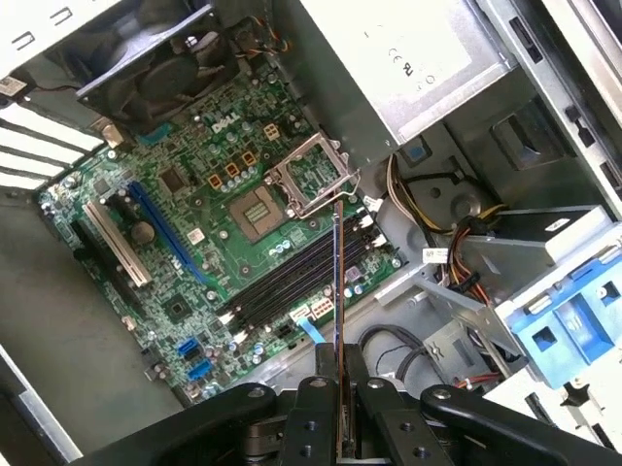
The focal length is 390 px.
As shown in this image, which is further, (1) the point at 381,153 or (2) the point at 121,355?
(2) the point at 121,355

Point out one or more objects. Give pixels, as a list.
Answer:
- ram (336, 282)

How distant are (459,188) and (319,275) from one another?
15.8 centimetres

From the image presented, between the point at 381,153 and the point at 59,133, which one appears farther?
the point at 59,133

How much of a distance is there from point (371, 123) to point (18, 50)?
186 millimetres

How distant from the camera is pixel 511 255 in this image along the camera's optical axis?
0.851 ft

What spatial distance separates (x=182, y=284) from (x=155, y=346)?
6.1 centimetres

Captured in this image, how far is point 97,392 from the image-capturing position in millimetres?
275

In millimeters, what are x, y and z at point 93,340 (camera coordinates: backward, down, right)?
(-306, 83, -175)

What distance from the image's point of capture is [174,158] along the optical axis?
346 mm

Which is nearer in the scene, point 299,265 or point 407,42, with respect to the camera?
point 407,42

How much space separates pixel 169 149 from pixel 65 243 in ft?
0.423

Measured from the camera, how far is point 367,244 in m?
0.345

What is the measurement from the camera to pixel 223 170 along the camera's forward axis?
13.69 inches

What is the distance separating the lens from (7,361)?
7.83 inches

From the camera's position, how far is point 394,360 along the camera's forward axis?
0.369 metres

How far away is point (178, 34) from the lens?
208mm

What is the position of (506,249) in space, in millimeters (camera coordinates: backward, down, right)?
(-262, 9, 134)
